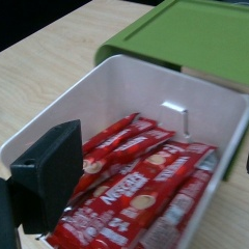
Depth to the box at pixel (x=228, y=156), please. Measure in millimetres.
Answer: 126
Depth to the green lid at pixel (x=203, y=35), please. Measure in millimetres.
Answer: 196
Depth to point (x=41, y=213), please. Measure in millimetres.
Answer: 69
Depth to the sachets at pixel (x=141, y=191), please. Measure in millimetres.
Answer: 164
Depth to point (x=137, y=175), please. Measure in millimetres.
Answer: 182
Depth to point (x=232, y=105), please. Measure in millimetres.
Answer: 164
